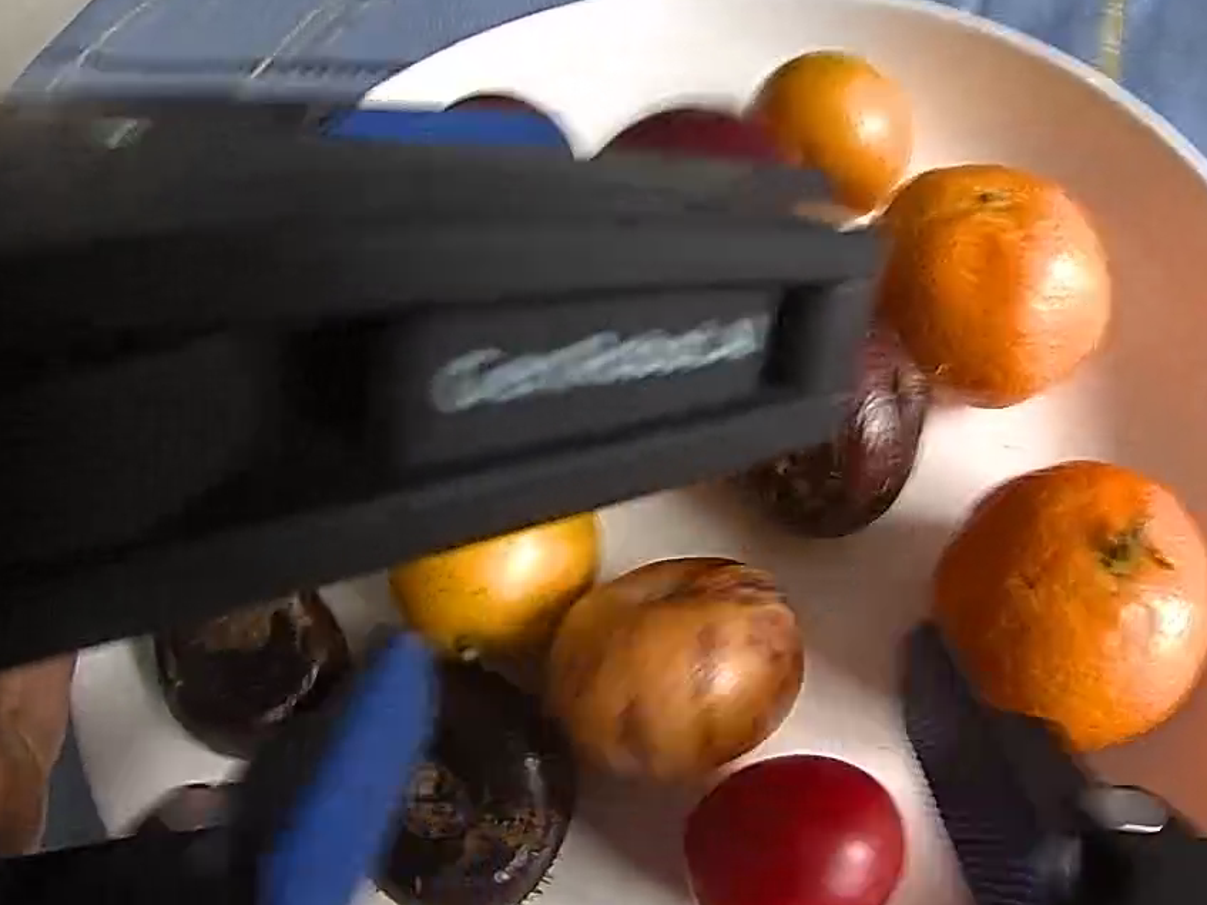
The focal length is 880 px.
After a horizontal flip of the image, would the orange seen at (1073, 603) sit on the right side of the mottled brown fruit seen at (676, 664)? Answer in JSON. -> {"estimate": "no"}
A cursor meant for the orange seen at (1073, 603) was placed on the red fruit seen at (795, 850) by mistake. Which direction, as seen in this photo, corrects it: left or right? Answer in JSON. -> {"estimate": "right"}
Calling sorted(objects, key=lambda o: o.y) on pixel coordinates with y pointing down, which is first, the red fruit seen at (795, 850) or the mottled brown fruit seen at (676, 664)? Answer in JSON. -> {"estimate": "the mottled brown fruit"}
